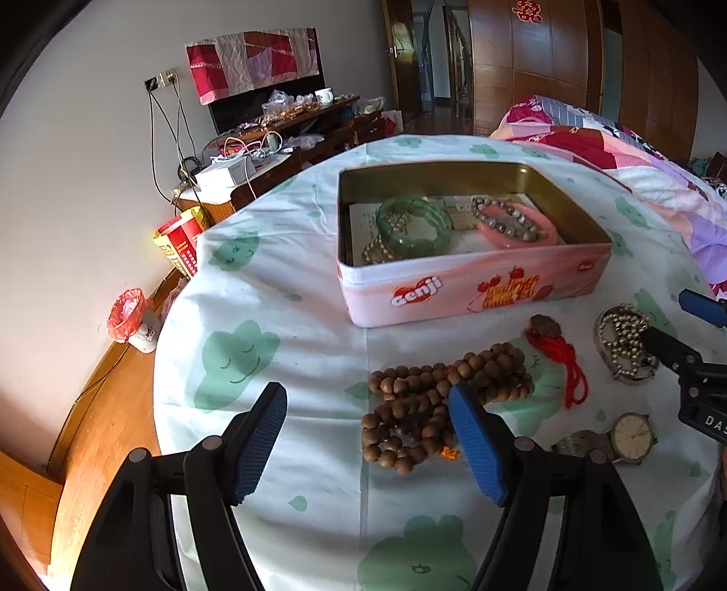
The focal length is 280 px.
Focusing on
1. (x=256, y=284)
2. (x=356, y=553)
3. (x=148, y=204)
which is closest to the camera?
(x=356, y=553)

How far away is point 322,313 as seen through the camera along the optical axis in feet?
0.591

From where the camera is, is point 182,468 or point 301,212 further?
point 301,212

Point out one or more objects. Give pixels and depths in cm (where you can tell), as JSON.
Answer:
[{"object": "cluttered wooden cabinet", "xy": [265, 180], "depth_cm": 99.7}, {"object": "pink bangle", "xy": [547, 228]}, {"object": "wristwatch", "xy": [629, 437]}, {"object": "ring", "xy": [625, 338]}, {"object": "red-corded pendant", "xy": [556, 345], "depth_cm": 13.7}, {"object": "green bangle", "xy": [413, 225]}]

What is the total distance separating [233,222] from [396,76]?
3154 millimetres

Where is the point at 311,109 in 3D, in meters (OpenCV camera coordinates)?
(-0.267, -1.002, 1.090)

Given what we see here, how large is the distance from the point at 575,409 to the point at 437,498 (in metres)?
0.093

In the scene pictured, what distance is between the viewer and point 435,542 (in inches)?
3.29

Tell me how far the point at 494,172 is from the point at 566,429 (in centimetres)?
24.6

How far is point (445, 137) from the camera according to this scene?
39.5cm

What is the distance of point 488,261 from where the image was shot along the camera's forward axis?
5.54 inches

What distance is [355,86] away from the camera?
5.984 ft

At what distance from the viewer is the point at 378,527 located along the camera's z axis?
0.300ft

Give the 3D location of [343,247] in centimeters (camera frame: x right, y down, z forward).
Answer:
(-1.4, -3.9, 16.5)

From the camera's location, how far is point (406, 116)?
8.915 ft

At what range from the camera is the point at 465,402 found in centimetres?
9.4

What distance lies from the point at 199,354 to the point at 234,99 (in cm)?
145.2

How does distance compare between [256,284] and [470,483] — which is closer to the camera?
[470,483]
